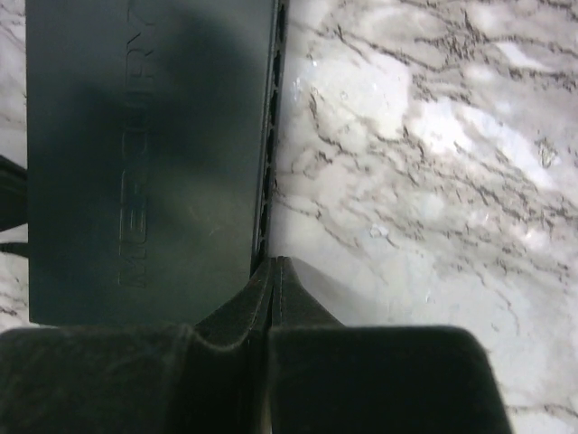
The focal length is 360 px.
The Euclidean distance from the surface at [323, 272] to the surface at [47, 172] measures five inches.
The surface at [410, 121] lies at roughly five inches from the camera.
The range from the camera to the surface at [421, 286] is six inches.
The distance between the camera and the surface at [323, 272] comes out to six inches.
